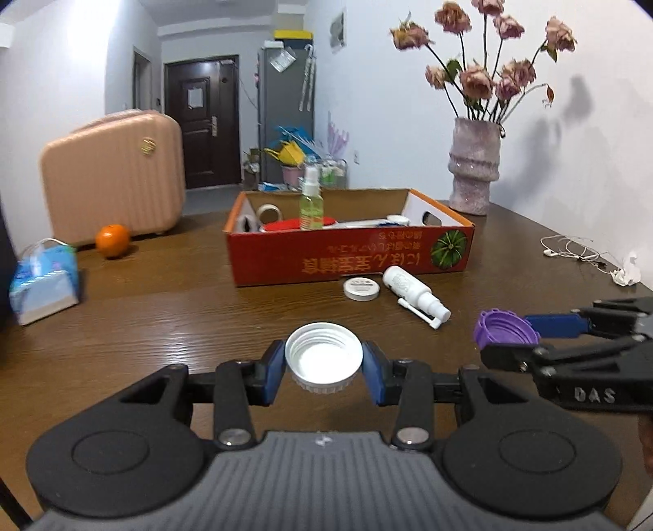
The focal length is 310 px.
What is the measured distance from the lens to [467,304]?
33.9 cm

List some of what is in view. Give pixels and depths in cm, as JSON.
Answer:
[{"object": "white cap", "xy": [323, 356], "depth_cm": 13.3}, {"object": "spray bottle", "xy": [310, 200], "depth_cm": 42.0}, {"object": "table", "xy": [163, 311], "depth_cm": 32.0}, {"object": "white bottle", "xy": [412, 292], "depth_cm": 31.9}, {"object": "red box", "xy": [351, 255], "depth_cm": 37.1}]

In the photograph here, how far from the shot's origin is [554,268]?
1.429 ft

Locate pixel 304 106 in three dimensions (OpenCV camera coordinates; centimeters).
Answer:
(-21.3, -168.4, 278.3)

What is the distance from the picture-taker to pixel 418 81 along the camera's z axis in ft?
3.748

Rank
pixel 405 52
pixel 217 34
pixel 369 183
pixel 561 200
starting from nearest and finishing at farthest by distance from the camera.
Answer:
pixel 561 200, pixel 405 52, pixel 369 183, pixel 217 34

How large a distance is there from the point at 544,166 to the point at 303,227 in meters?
0.693

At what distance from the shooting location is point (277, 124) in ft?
9.184

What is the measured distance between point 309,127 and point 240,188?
1.877 meters

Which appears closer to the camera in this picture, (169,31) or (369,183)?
(369,183)

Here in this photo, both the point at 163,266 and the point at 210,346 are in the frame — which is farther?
the point at 163,266

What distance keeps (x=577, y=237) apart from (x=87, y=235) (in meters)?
1.111

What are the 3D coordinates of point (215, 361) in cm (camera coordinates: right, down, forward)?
(-9.9, 8.1, 25.6)

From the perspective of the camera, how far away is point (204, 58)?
3.503m

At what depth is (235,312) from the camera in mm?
323

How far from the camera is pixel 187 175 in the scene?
4.287 meters

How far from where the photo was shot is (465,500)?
0.122ft

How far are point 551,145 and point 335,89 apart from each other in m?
1.991
